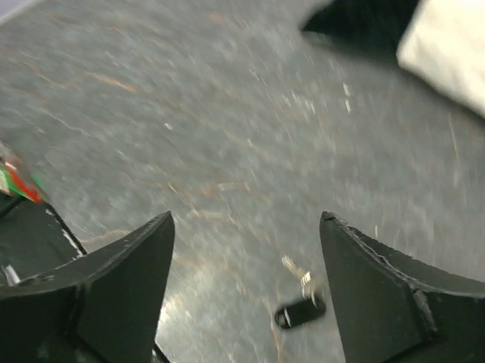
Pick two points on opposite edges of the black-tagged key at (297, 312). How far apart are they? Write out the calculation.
True span: about 4.7 cm
Edges: (275, 321), (324, 303)
Span in the image = sqrt((324 - 275)^2 + (321 - 303)^2) = 52 px
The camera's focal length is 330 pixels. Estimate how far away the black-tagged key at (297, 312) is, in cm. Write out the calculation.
Distance from the camera = focal length * true span / span in the image = 330 * 4.7 / 52 = 29.8 cm
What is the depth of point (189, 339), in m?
0.297
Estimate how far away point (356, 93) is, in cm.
40.4
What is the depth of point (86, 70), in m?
0.459
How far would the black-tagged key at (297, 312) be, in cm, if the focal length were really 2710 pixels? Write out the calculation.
Distance from the camera = focal length * true span / span in the image = 2710 * 4.7 / 52 = 244.9 cm
